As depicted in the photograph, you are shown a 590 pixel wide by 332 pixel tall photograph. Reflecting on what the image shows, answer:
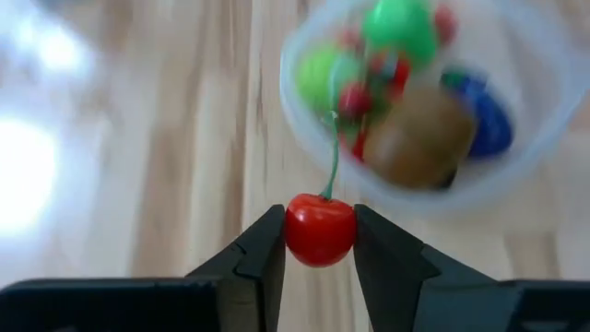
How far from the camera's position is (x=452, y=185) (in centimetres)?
19.2

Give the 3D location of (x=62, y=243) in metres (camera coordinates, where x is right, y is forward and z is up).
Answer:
(-0.173, 0.217, -0.054)

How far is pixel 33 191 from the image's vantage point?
0.764 ft

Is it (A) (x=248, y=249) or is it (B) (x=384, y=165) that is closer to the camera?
(A) (x=248, y=249)

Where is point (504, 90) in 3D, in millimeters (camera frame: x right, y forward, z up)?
(145, 206, 55)

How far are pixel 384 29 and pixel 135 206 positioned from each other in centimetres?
21.2

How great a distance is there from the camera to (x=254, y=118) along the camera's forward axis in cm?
22.5

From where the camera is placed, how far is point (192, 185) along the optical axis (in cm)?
21.6

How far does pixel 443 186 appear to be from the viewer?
19.2cm

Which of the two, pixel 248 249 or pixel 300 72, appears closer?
pixel 248 249

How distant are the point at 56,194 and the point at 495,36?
1.159 feet

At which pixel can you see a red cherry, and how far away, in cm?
(320, 229), 9.3 cm

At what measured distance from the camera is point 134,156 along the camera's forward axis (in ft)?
0.75

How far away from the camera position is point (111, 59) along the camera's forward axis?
26.0cm

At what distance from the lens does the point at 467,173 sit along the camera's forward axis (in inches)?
7.61

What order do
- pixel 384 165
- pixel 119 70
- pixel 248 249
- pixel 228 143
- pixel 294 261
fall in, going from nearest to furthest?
pixel 248 249 < pixel 384 165 < pixel 294 261 < pixel 228 143 < pixel 119 70

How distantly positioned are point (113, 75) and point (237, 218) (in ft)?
0.56

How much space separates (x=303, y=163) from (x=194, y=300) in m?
0.18
